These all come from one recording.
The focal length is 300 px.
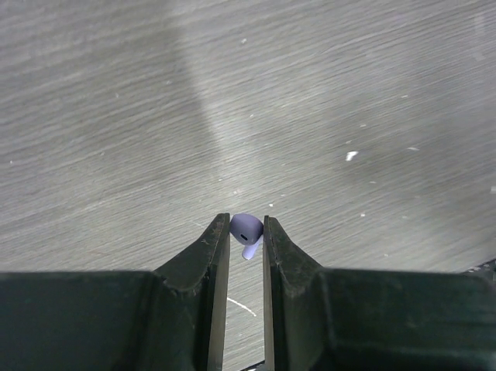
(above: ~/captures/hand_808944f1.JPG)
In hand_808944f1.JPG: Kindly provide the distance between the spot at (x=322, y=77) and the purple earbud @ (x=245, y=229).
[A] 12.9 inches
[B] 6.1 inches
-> B
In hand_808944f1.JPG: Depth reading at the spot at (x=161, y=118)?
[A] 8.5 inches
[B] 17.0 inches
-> A
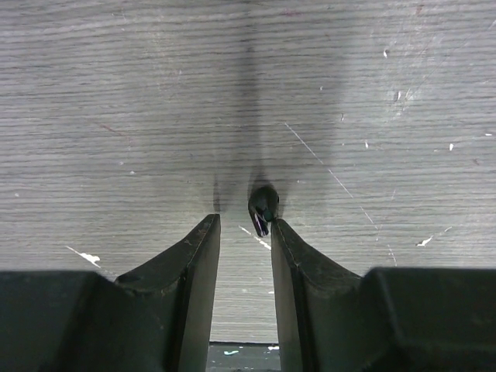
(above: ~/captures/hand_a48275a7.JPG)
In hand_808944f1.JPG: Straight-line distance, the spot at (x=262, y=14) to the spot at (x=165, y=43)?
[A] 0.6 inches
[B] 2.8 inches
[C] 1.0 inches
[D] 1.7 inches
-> B
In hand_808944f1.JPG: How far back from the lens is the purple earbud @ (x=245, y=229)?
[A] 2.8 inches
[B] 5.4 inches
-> B
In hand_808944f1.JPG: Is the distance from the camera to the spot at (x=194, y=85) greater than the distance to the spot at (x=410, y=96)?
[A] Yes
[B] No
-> B
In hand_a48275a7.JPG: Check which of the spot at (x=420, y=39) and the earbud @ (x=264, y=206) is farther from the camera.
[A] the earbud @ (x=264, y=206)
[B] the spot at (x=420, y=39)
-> A
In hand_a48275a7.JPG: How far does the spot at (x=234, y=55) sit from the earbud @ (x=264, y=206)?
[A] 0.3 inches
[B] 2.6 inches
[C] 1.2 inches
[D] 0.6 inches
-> B
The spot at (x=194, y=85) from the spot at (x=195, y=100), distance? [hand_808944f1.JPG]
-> 0.4 inches
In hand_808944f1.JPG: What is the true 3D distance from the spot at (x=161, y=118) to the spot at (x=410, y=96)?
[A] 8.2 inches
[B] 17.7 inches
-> A
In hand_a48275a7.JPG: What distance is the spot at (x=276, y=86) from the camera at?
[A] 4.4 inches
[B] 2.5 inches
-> A
